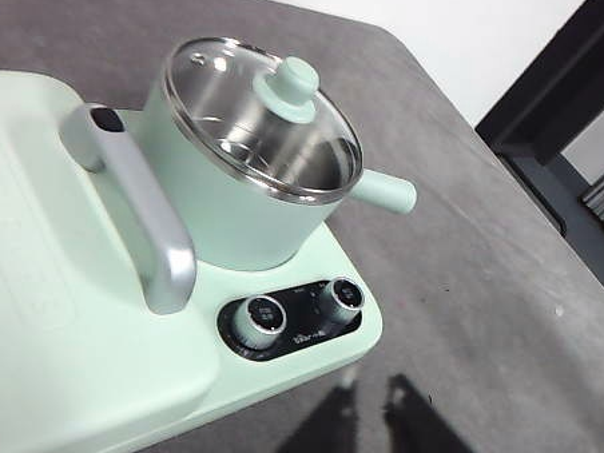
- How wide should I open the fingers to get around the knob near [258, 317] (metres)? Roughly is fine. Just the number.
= 0.04
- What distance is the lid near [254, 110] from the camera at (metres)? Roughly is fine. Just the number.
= 0.42
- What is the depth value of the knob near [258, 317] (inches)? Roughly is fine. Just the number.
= 16
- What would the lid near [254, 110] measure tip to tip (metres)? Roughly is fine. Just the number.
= 0.16
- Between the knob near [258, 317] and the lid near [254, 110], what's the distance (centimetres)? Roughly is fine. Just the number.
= 14
